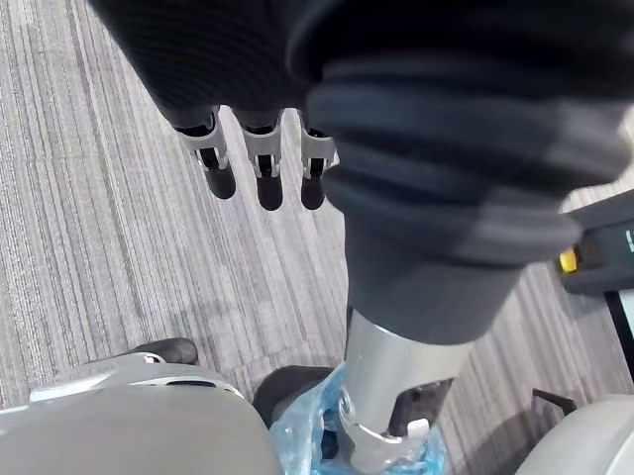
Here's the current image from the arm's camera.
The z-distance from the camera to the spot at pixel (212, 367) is 550 mm.
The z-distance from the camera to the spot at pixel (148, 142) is 580 mm.
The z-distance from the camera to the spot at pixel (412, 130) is 47 mm.
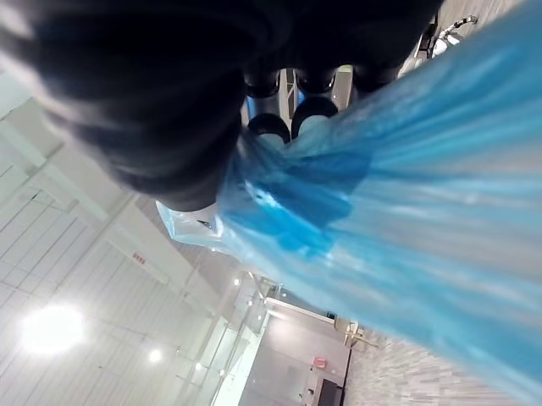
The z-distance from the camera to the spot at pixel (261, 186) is 82 mm.
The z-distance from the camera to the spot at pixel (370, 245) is 73 mm.
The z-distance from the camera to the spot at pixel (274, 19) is 48 mm.
